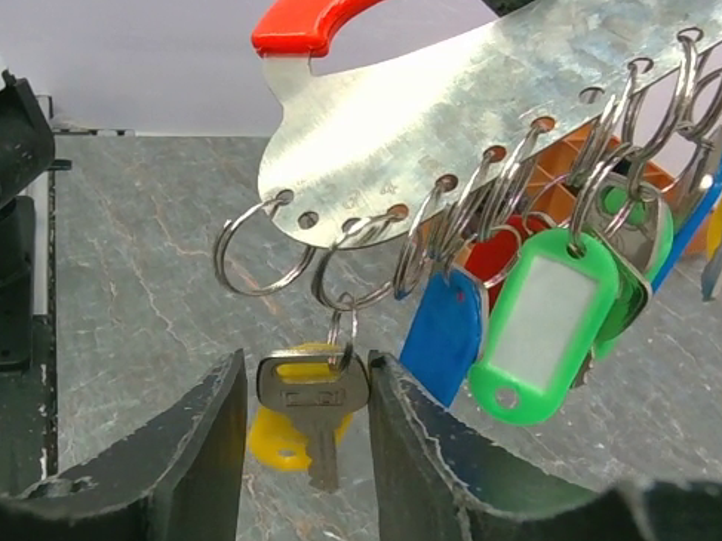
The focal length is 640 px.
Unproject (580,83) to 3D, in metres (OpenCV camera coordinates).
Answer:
(0.038, -0.033, 0.117)

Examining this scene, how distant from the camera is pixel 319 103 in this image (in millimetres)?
134

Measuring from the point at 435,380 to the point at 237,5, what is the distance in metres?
0.66

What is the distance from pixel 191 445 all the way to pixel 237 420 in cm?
3.7

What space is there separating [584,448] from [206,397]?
421 millimetres

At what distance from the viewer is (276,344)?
48.4 centimetres

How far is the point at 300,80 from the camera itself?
0.460 feet

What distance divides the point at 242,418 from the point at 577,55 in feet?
0.31

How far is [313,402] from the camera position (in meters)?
0.14

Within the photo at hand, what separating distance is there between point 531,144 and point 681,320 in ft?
1.92

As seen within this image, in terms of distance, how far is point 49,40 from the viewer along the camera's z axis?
25.96 inches

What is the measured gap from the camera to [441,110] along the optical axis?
12.4 centimetres

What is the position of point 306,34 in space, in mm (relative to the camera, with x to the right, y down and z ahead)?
(-13, -53, 146)

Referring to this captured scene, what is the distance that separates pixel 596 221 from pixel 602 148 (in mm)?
18

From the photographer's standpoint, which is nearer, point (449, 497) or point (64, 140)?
point (449, 497)

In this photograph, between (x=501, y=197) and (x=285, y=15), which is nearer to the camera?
(x=501, y=197)

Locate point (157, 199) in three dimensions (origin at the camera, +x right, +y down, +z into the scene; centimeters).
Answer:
(-19.3, -6.7, 59.7)

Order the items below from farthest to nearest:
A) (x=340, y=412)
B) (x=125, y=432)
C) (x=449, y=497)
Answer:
(x=125, y=432) > (x=340, y=412) > (x=449, y=497)

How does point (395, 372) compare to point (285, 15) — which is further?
point (285, 15)

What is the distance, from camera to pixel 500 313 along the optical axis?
135 millimetres

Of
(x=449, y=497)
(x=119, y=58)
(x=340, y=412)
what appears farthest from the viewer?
(x=119, y=58)

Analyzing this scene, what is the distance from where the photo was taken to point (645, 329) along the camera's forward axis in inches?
23.67

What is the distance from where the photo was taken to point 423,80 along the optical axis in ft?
0.42
